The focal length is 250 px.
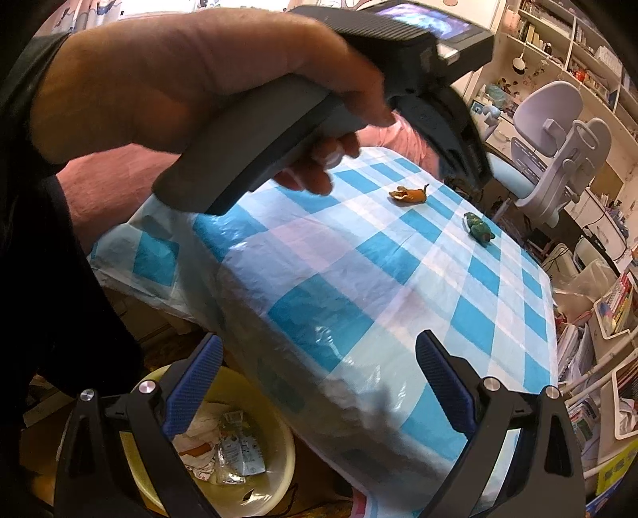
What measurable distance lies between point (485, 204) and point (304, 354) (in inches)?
70.02

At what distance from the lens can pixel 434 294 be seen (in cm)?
21.5

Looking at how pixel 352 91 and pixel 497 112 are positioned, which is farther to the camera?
pixel 497 112

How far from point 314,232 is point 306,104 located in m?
0.143

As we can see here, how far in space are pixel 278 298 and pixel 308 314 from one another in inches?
0.91

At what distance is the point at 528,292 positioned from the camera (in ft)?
0.944

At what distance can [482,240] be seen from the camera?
334mm

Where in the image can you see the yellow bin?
(275, 470)

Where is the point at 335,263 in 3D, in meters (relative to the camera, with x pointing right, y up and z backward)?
(0.014, 0.004, -0.203)

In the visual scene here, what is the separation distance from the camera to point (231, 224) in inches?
7.74

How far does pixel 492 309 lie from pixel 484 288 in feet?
0.105

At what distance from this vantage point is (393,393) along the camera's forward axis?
0.436 ft

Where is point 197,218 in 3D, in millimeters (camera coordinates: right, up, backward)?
(-110, 44, -198)

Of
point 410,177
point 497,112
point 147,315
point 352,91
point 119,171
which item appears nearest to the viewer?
point 352,91

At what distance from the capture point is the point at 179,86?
0.062 meters

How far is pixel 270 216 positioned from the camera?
0.219m

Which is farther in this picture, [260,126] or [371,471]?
[371,471]

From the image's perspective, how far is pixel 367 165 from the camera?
0.406 meters
